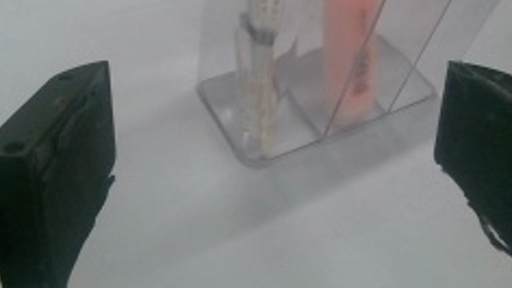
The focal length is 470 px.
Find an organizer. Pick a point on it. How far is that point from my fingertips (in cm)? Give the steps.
Where the fingertips would meet: pixel (269, 92), depth ≈ 11.2 cm
Organizer: pixel (306, 76), depth ≈ 18.6 cm
Ahead = object depth - fingertip depth = 18.6 - 11.2 = 7.4 cm
Right of the fingertips ≈ 2.1 cm
Down from the fingertips ≈ -0.5 cm
Straight-line distance = √(ahead² + right² + down²) = √(7.4² + 2.1² + (-0.5)²) = 7.7 cm
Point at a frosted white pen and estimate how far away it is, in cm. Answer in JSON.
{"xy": [257, 22], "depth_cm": 17.1}
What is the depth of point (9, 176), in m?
0.07
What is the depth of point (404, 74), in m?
0.22
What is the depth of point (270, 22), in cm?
16.2
